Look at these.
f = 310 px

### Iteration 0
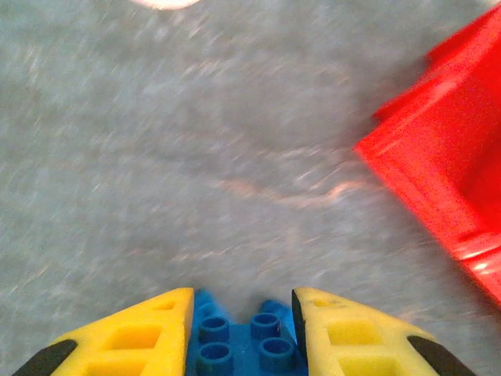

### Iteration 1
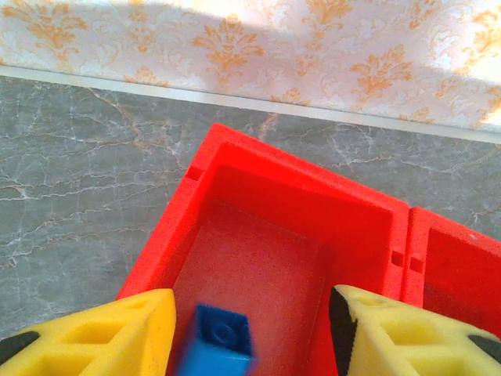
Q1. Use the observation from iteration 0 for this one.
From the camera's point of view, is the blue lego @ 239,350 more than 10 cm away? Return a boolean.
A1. false

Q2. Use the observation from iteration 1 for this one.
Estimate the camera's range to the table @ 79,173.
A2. roughly 22.7 cm

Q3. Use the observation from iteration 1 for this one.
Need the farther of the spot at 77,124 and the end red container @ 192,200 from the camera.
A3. the spot at 77,124

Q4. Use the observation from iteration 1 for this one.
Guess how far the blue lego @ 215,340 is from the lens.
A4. roughly 15.5 cm

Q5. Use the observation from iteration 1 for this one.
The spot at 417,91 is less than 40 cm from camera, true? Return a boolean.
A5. true

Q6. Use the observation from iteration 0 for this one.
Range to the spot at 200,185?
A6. roughly 21.1 cm

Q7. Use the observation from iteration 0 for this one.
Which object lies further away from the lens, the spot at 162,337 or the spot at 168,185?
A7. the spot at 168,185

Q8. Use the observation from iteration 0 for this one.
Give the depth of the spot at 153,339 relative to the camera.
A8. roughly 7.3 cm

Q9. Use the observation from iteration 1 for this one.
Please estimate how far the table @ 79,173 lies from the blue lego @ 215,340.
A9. roughly 15.7 cm

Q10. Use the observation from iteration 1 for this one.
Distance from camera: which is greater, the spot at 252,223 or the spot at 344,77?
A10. the spot at 344,77

